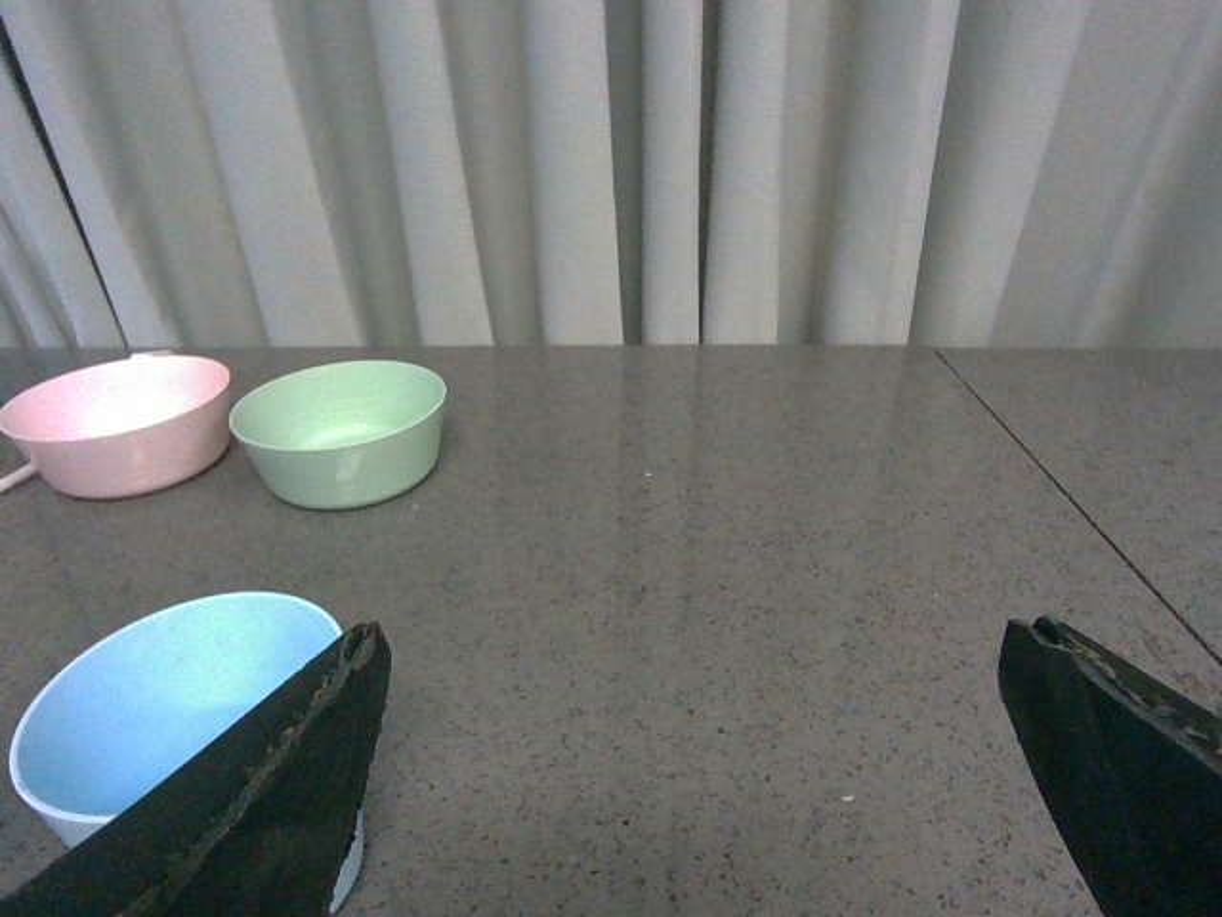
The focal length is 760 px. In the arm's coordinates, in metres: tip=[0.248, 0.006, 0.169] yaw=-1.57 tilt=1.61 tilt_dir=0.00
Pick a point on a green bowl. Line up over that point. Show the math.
Green bowl: pixel (363, 453)
Where the gripper would land: below the image
Gap right in the image ≈ -0.142 m
Gap up in the image ≈ 0.276 m
Image right, in the arm's axes = (cos(yaw), sin(yaw)) = (cos(-1.57), sin(-1.57)) = (0.001, -1.000)
Image up, in the arm's axes = (-sin(yaw), cos(yaw)) = (1.000, 0.001)
Move = gap right · image right + gap up · image up = -0.142 · (0.001, -1.000) + 0.276 · (1.000, 0.001) = (0.276, 0.142) m
New position = tip + move = (0.248, 0.006) + (0.276, 0.142) = (0.524, 0.148) m
Length of the move = √(0.276² + 0.142²) = 0.310 m
Lined up already (within 0.02 m)? 0.310 ≥ 0.02, so no
